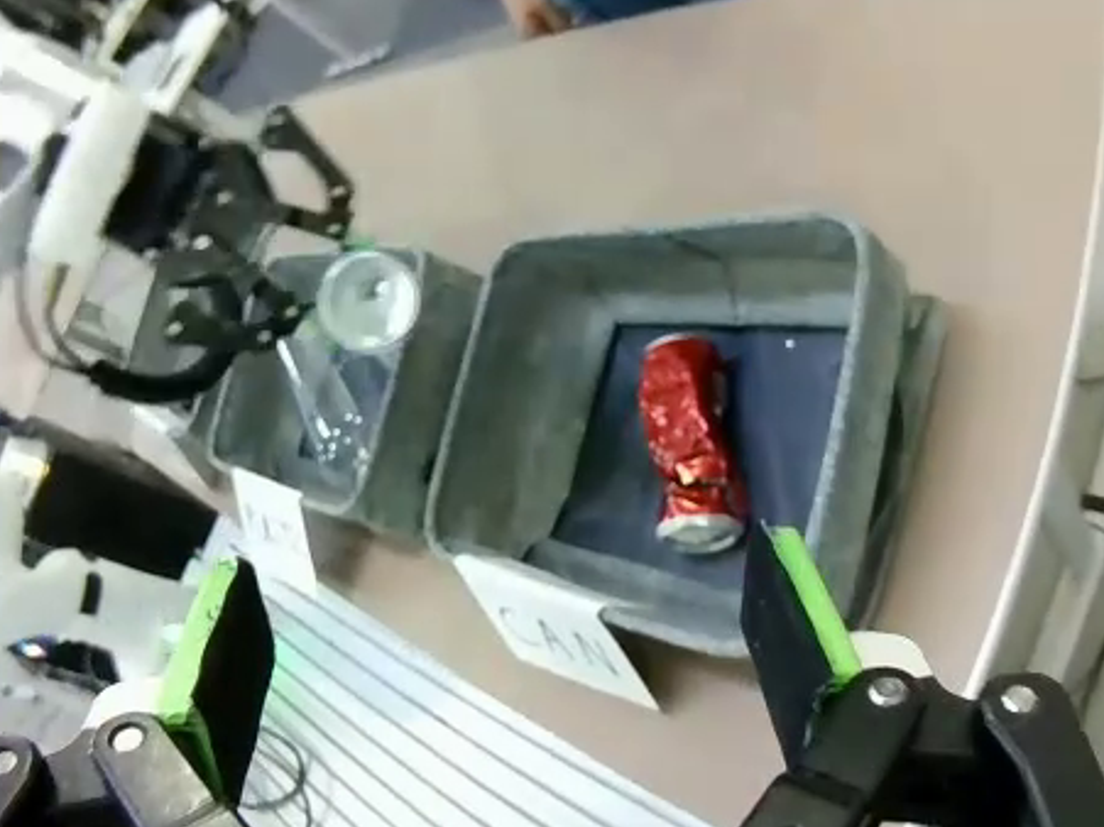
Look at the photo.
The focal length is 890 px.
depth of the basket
629 mm
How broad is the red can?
45 mm
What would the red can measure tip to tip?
132 mm
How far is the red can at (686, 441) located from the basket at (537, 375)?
153 mm
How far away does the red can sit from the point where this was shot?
502 mm
